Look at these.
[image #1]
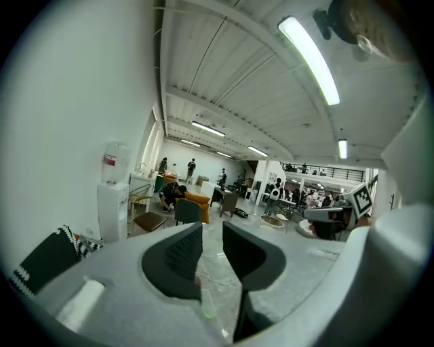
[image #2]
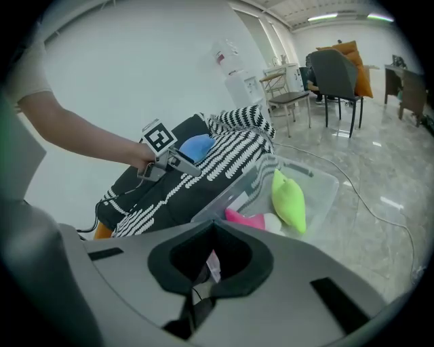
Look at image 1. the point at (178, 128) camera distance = 4.56 metres
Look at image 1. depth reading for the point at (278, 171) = 4.66 metres
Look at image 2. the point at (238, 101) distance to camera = 1.20 metres
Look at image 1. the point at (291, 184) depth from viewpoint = 4.38 metres
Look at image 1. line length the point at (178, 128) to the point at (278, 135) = 4.29 metres
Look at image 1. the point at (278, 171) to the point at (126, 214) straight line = 5.59 metres
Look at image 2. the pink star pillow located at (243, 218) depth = 0.51 metres
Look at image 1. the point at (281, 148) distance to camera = 3.73 metres
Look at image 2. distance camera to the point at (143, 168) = 0.26 metres
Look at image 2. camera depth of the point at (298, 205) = 0.37 metres
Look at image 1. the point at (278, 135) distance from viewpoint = 3.10 metres
